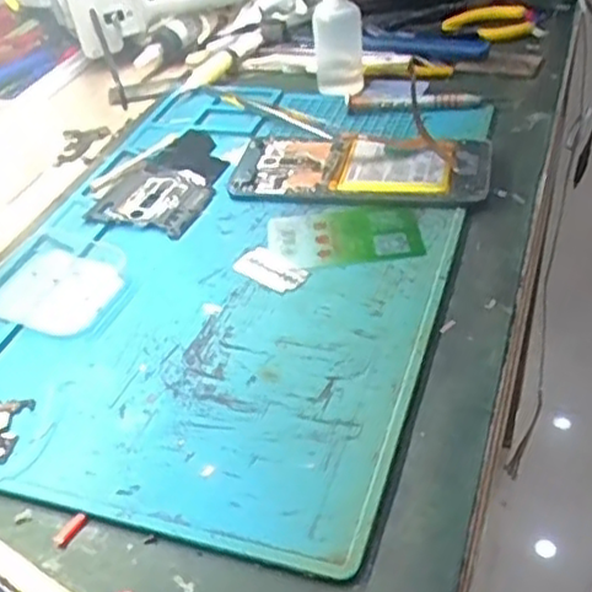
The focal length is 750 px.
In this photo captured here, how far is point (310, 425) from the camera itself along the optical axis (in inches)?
12.71

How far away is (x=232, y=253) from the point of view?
0.428m

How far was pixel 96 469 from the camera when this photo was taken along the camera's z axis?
31.5 centimetres

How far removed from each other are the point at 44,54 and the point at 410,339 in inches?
19.21

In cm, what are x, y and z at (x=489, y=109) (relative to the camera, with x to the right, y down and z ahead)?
(13.5, -13.0, 52.8)

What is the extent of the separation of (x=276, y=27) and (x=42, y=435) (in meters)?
0.437

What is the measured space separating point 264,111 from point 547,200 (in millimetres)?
431

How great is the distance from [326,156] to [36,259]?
0.634 ft

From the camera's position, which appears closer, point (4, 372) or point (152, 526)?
point (152, 526)

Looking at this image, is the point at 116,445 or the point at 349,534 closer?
the point at 349,534

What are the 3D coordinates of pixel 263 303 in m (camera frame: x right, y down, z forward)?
(-0.017, 0.004, 0.390)

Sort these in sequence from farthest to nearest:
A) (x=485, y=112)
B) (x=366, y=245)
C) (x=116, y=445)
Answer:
1. (x=485, y=112)
2. (x=366, y=245)
3. (x=116, y=445)

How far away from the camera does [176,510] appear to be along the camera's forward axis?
295 millimetres

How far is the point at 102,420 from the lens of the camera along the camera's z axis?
0.337 m

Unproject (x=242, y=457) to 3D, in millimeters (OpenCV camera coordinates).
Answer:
(-23, 68, 314)

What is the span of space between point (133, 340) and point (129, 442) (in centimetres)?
6.8

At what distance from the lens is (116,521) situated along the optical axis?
29.4cm

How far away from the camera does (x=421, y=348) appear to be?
0.353 metres

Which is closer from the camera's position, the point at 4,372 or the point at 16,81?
the point at 4,372

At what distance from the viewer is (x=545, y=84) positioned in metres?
0.574

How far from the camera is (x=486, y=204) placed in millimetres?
436

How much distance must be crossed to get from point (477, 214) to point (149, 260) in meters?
0.189

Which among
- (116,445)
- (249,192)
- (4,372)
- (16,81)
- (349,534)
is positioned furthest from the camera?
(16,81)
